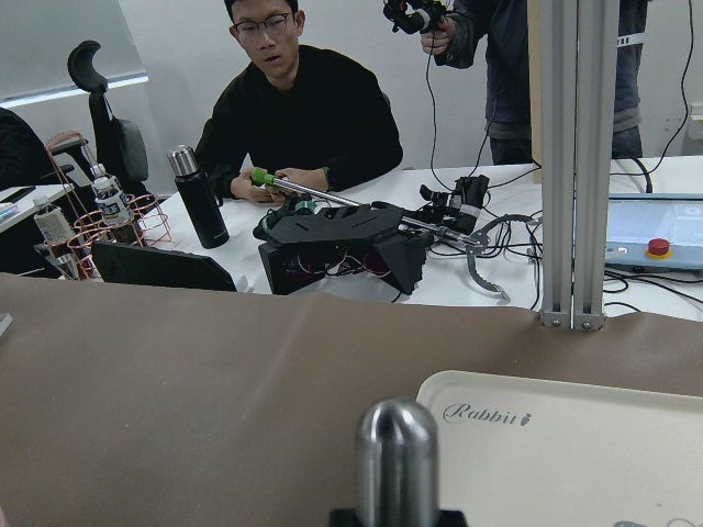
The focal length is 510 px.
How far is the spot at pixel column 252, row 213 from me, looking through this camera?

1370 mm

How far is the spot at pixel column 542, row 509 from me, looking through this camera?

429 mm

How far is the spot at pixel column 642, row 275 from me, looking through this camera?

814 mm

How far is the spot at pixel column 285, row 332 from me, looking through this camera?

717 mm

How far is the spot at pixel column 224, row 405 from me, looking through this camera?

619 mm

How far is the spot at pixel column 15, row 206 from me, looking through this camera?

1895 mm

